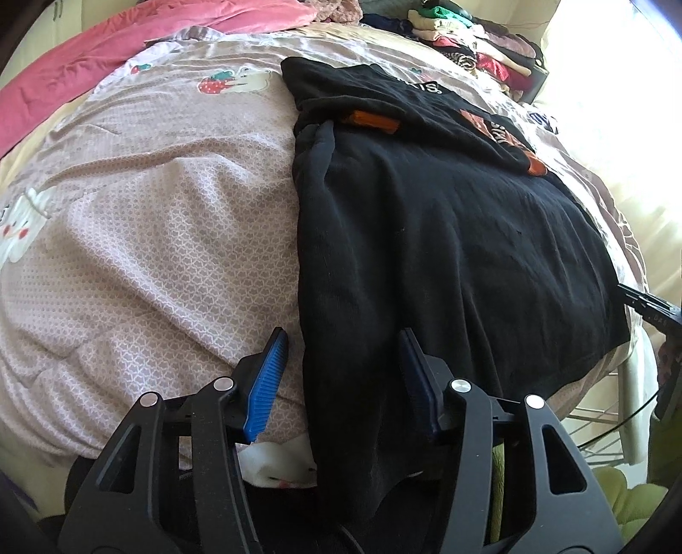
How much distance separates the camera from the black garment @ (448, 255)? In centimeters, please.
14.1 cm.
Pixel (298, 173) is less than 30 cm from camera, true? Answer yes or no.
Yes.
Measure how much further back pixel (405, 203) is relative to pixel (310, 446). In centimeters, please.
5.0 cm.
Pixel (519, 245) is how far from the camera? In centimeters, please.
17.1 cm.
From the camera, how far is pixel (160, 132)? In centimeters, please.
16.5 cm.
